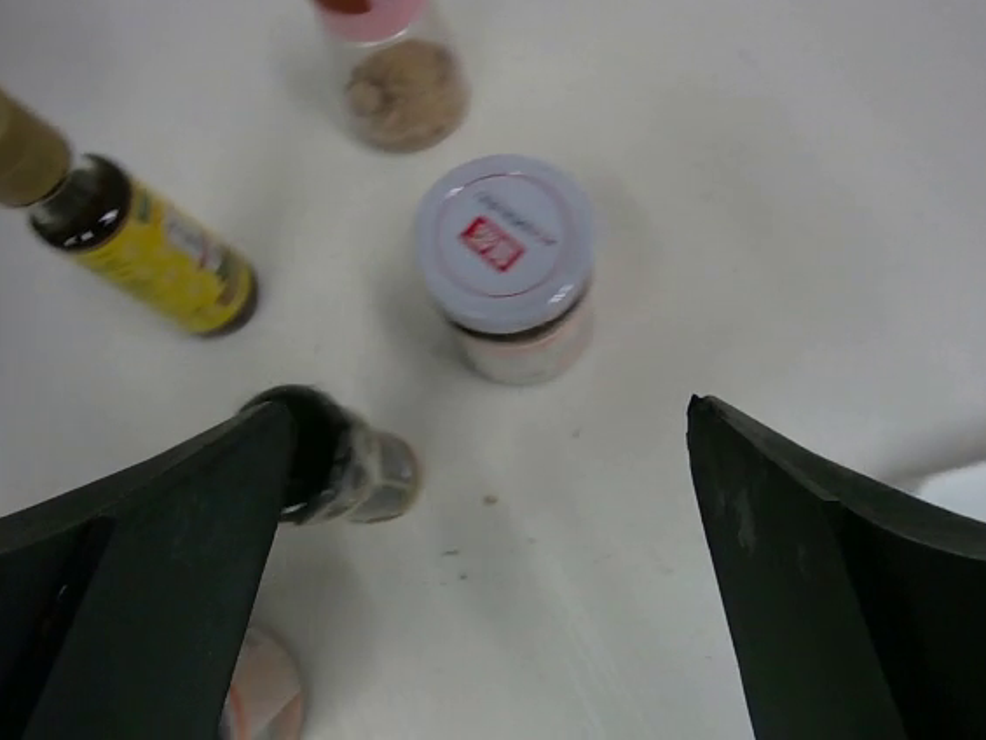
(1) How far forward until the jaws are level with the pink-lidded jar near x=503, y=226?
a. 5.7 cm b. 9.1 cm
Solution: b.
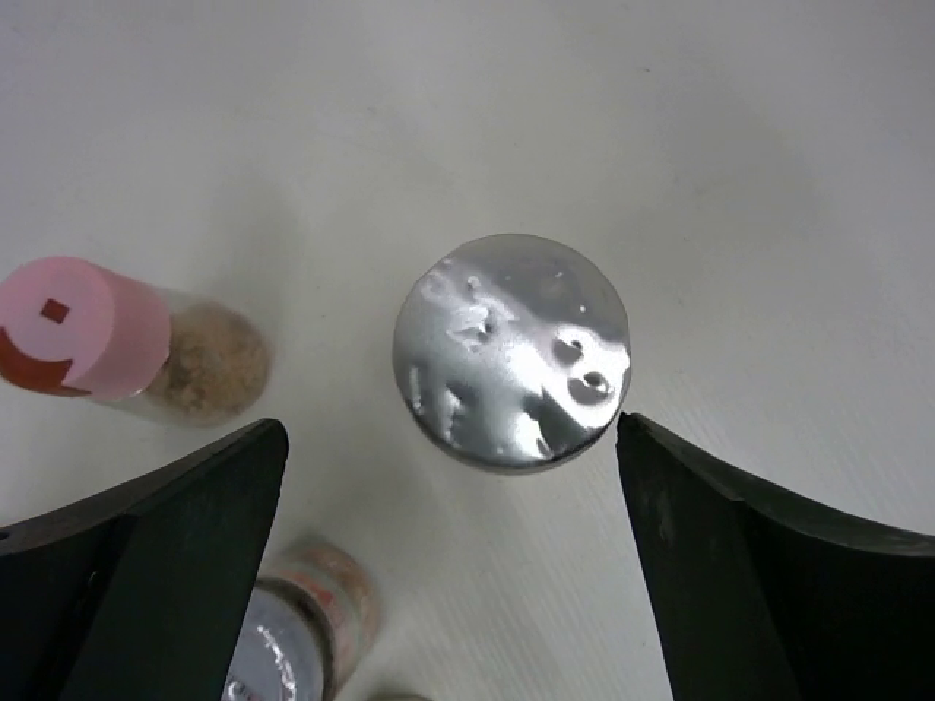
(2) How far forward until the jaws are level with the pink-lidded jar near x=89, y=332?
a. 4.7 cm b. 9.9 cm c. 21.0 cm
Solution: a.
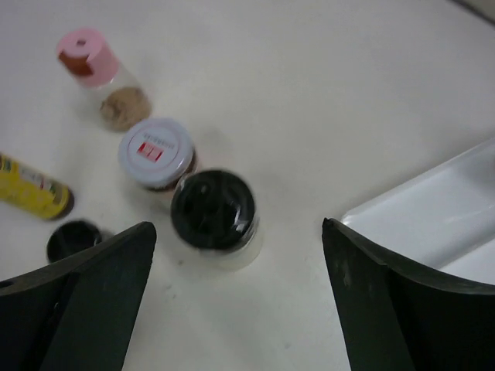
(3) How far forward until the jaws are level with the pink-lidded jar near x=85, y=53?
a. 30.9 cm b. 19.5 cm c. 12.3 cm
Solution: b.
